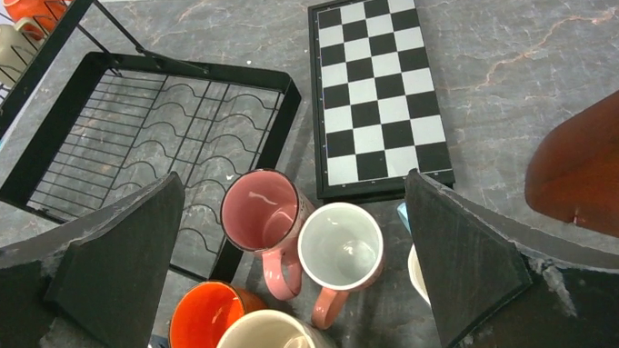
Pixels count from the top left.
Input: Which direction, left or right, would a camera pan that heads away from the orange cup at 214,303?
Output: right
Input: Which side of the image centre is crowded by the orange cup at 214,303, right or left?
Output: left
